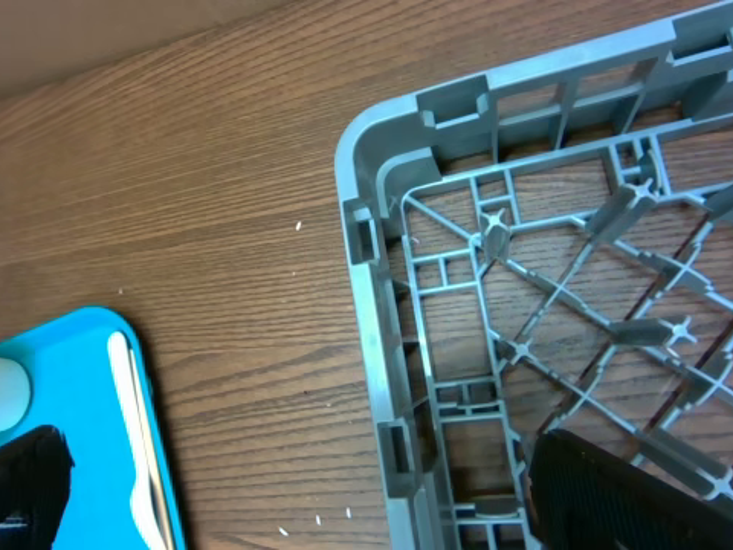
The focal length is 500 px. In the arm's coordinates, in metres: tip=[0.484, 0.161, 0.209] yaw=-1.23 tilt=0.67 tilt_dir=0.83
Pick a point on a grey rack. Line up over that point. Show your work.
Grey rack: at (703, 61)
Going straight down, the gripper lands at: (399, 398)
Offset right in the image ≈ 0.118 m
Offset up in the image ≈ 0.132 m
Image right, in the arm's axes = (cos(yaw), sin(yaw)) = (cos(-1.23), sin(-1.23)) = (0.334, -0.942)
Image up, in the arm's axes = (-sin(yaw), cos(yaw)) = (0.942, 0.334)
Move = offset right · image right + offset up · image up = 0.118 · (0.334, -0.942) + 0.132 · (0.942, 0.334) = (0.164, -0.067) m
Target = tip + move = (0.484, 0.161) + (0.164, -0.067) = (0.648, 0.094) m
Length of the move = √(0.164² + (-0.067)²) = 0.177 m
Lined up before moving (within 0.02 m)? 0.177 ≥ 0.02, so no
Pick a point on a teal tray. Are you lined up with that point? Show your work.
Teal tray: at (61, 350)
Going straight down, the gripper lands at: (399, 398)
Offset right in the image ≈ -0.284 m
Offset up in the image ≈ 0.015 m
Image right, in the arm's axes = (cos(yaw), sin(yaw)) = (cos(-1.23), sin(-1.23)) = (0.334, -0.942)
Image up, in the arm's axes = (-sin(yaw), cos(yaw)) = (0.942, 0.334)
Move = offset right · image right + offset up · image up = -0.284 · (0.334, -0.942) + 0.015 · (0.942, 0.334) = (-0.081, 0.273) m
Target = tip + move = (0.484, 0.161) + (-0.081, 0.273) = (0.403, 0.434) m
Length of the move = √((-0.081)² + 0.273²) = 0.285 m
Lined up (within 0.02 m)? 0.285 ≥ 0.02, so no
